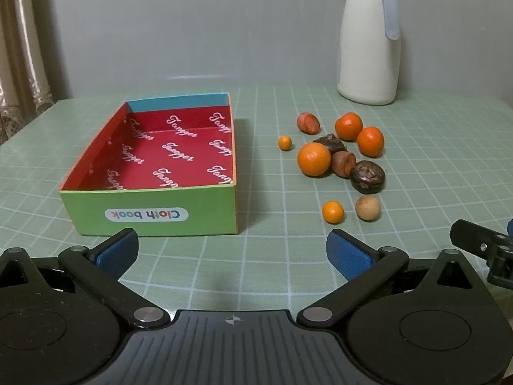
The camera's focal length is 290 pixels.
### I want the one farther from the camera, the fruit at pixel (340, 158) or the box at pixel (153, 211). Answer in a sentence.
The fruit sits farther back.

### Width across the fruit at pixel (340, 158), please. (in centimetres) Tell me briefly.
2.8 cm wide.

